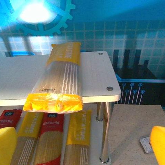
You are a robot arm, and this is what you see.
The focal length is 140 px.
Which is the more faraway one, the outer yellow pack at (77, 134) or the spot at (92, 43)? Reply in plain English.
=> The spot at (92, 43) is the more distant one.
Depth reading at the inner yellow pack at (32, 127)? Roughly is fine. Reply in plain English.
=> Looks like 497 mm.
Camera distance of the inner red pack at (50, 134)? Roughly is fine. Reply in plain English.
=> Estimated at 469 mm.
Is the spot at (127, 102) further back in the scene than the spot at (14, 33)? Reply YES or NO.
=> YES
